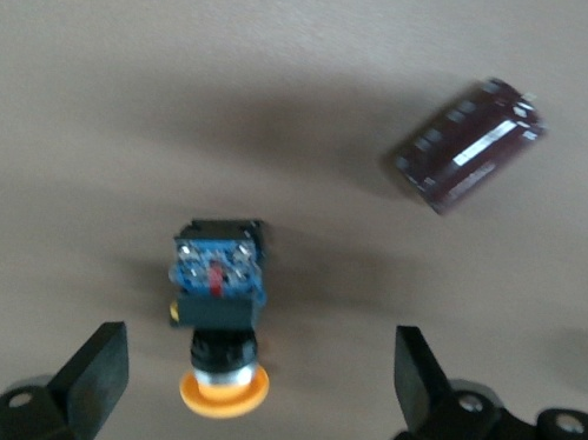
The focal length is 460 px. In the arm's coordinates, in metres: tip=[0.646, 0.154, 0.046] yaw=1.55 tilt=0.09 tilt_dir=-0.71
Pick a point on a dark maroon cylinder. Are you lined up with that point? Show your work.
Dark maroon cylinder: pixel (461, 147)
Where the gripper would land: (277, 278)
Gap right in the picture ≈ 0.072 m
Gap up in the picture ≈ 0.066 m
Picture right, in the arm's axes = (cos(yaw), sin(yaw)) = (cos(1.55), sin(1.55)) = (0.021, 1.000)
Picture up, in the arm's axes = (-sin(yaw), cos(yaw)) = (-1.000, 0.021)
Move = gap right * picture right + gap up * picture up = 0.072 * (0.021, 1.000) + 0.066 * (-1.000, 0.021) = (-0.064, 0.073) m
New position = tip + move = (0.646, 0.154) + (-0.064, 0.073) = (0.582, 0.227) m
Length of the move = sqrt((-0.064)^2 + 0.073^2) = 0.097 m
Lined up (within 0.02 m)? 0.097 >= 0.02, so no
